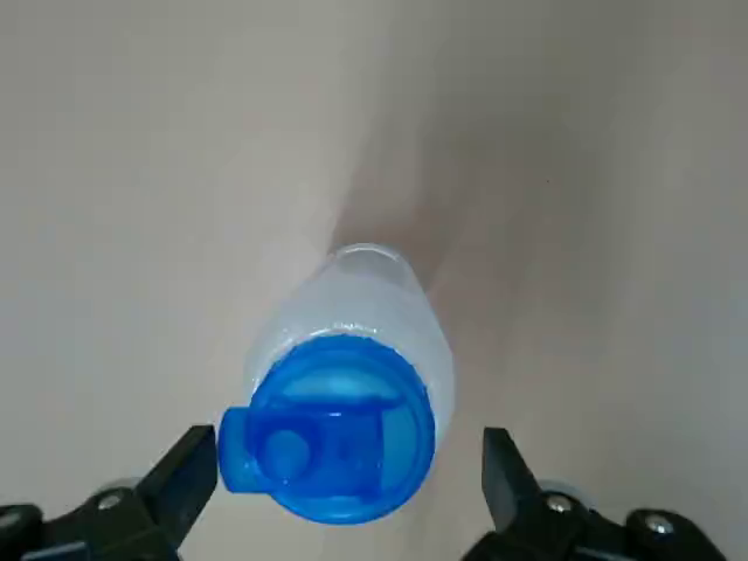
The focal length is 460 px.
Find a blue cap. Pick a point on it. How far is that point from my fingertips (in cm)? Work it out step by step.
Where the fingertips would meet: at (352, 434), depth ≈ 15.6 cm
Blue cap: at (333, 435), depth ≈ 13.5 cm
Forward = object depth − fingertip depth = 13.5 − 15.6 = -2.1 cm
Right of the fingertips ≈ -0.4 cm
Down from the fingertips ≈ -0.6 cm
Total distance = √(forward² + right² + down²) = √((-2.1)² + (-0.4)² + (-0.6)²) = 2.2 cm
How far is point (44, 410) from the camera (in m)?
0.40
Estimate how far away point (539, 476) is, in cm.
41.1
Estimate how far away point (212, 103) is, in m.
0.35
